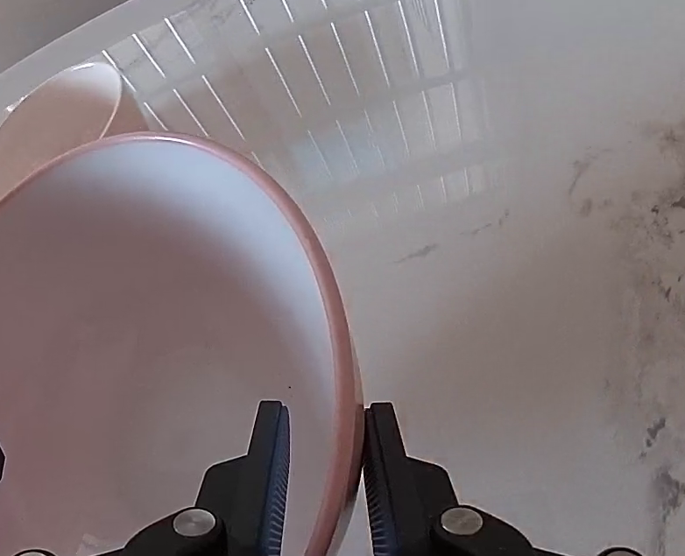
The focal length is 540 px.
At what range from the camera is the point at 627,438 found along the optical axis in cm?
17.7

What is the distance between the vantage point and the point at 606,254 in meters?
0.21

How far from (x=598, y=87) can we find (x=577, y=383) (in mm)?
158

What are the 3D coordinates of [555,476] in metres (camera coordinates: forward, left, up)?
(0.179, -0.079, -0.073)

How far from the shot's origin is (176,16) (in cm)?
39.2

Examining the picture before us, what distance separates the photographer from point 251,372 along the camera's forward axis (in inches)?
6.08

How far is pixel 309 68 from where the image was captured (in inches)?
12.28

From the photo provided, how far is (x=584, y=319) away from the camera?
0.662 feet

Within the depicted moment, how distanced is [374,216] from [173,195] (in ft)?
0.40

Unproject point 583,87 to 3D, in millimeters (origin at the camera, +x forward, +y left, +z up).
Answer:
(252, -128, 100)

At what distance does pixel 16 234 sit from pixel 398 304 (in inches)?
5.99

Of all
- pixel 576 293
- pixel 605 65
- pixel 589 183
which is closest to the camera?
pixel 576 293

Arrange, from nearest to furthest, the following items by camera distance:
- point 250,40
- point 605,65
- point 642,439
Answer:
point 642,439 < point 605,65 < point 250,40

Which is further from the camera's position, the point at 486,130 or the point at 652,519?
the point at 486,130

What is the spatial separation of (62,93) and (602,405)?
0.34 metres

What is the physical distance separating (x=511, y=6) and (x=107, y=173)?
26.6 centimetres

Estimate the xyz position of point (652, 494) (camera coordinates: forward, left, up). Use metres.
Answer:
(0.165, -0.116, -0.080)

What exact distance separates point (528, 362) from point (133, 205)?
15.4 centimetres

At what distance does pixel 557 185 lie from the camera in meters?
0.23

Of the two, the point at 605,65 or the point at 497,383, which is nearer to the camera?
the point at 497,383

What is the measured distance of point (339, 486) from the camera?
3.55 inches

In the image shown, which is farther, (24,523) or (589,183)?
(589,183)

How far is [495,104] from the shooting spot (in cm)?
26.1
